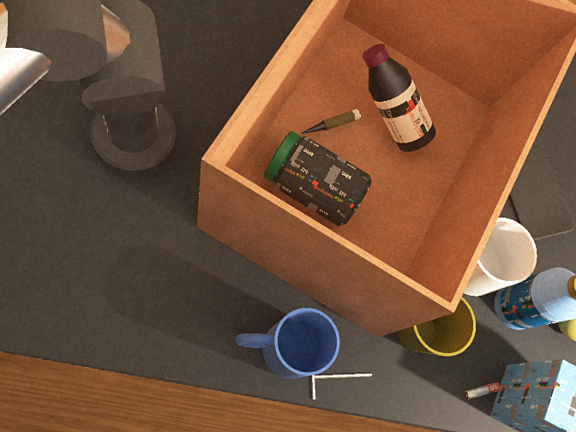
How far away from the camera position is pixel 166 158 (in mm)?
724

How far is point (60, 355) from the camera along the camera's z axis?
2.178ft

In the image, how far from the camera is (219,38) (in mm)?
813

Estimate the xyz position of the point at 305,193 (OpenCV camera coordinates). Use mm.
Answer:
(21, -27, 705)

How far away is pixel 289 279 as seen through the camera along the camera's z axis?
28.15 inches

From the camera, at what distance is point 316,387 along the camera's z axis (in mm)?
699

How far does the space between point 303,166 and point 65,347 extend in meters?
0.336

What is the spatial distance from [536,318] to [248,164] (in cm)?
39.6

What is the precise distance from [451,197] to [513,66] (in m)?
0.187

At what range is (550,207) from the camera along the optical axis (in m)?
0.812

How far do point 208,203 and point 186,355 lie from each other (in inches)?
7.36

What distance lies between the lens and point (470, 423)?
28.17 inches

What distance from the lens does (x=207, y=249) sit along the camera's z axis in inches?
28.55

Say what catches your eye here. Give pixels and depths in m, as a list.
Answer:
- bottle (398, 100): 0.729 m
- mug (297, 344): 0.706 m
- marker (335, 122): 0.786 m
- battery (482, 391): 0.719 m

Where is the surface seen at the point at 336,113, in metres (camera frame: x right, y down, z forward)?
(0.066, -0.139, 0.806)
